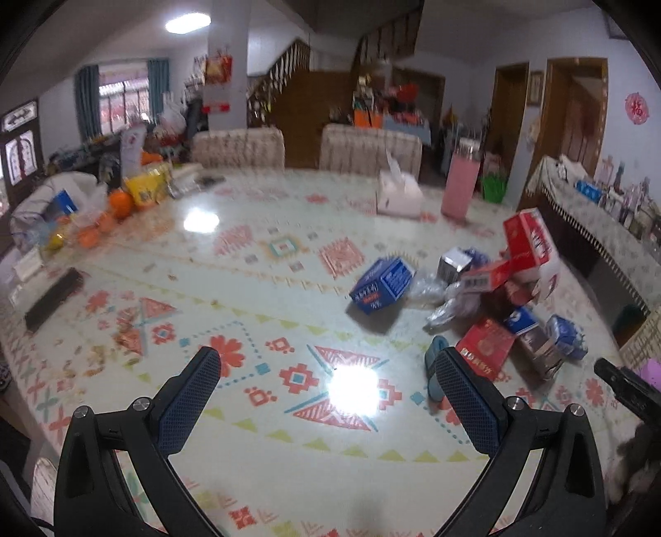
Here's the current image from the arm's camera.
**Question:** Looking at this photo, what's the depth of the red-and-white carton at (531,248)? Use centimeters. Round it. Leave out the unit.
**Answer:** 25

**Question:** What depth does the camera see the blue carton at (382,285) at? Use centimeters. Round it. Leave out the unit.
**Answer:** 26

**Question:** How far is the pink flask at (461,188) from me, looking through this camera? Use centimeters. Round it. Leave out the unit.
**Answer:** 50

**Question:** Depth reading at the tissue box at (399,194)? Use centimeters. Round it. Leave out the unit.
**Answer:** 49

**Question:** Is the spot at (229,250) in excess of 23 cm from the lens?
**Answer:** yes

